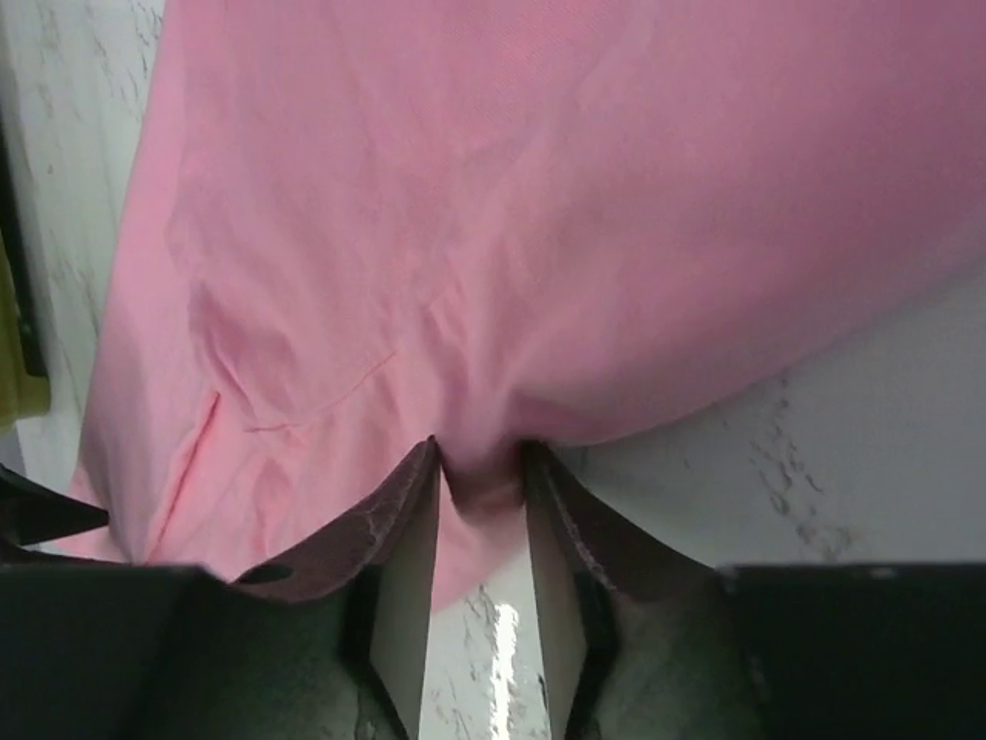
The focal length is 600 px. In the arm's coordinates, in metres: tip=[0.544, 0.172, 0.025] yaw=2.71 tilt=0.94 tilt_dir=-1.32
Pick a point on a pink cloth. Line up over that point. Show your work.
Pink cloth: at (509, 201)
Spot straight below the gripper: (485, 454)
Offset right in the image: about 0.006 m
Offset up in the image: about 0.060 m
Image right, in the arm's axes = (cos(yaw), sin(yaw)) = (cos(2.71), sin(2.71)) = (-0.908, 0.418)
Image up, in the arm's axes = (-sin(yaw), cos(yaw)) = (-0.418, -0.908)
Move = offset right * image right + offset up * image up = 0.006 * (-0.908, 0.418) + 0.060 * (-0.418, -0.908) = (-0.031, -0.052) m
Goal = tip + move = (0.544, 0.172) + (-0.031, -0.052) = (0.513, 0.120) m
Length of the move = sqrt((-0.031)^2 + (-0.052)^2) = 0.061 m
Already lined up (within 0.02 m)? 0.061 >= 0.02, so no
